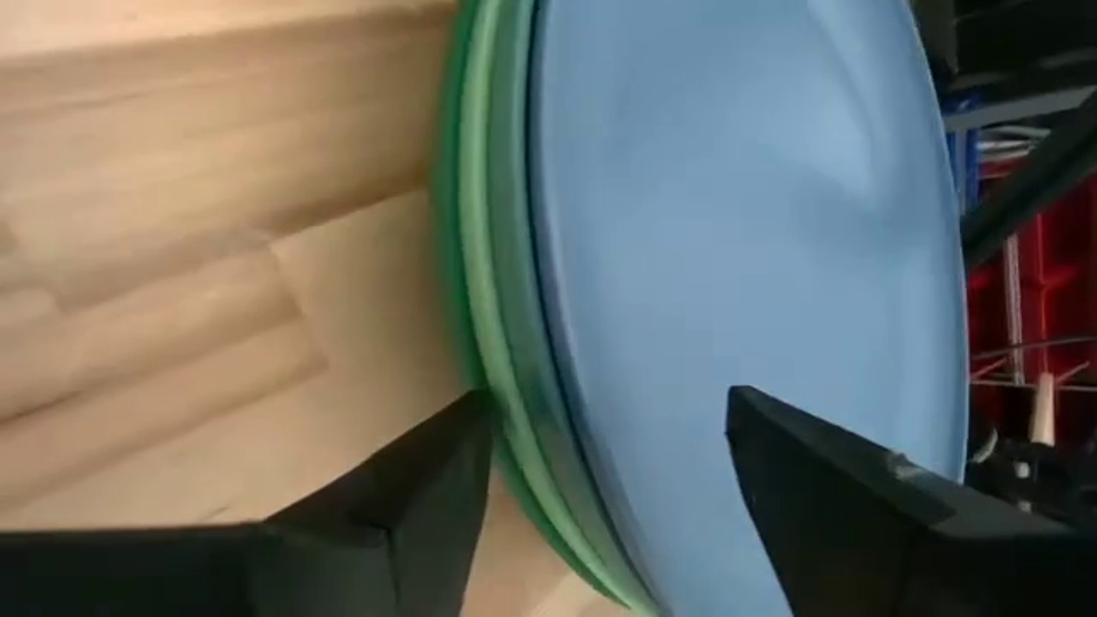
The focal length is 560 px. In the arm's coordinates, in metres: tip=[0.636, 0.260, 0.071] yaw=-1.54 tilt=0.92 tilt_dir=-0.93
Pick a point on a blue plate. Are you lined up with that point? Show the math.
Blue plate: pixel (751, 264)
Where the gripper would land if lowered vertically: (572, 404)
Error right in the picture ≈ 0.098 m
Error up in the picture ≈ 0.044 m
Picture right, in the arm's axes = (cos(yaw), sin(yaw)) = (cos(-1.54), sin(-1.54)) = (0.031, -1.000)
Picture up, in the arm's axes = (-sin(yaw), cos(yaw)) = (1.000, 0.031)
Move = error right × picture right + error up × picture up = 0.098 × (0.031, -1.000) + 0.044 × (1.000, 0.031) = (0.047, -0.097) m
Goal = tip + move = (0.636, 0.260) + (0.047, -0.097) = (0.683, 0.163) m
Length of the move = √(0.047² + (-0.097)²) = 0.108 m
Lined up (within 0.02 m)? 0.108 ≥ 0.02, so no
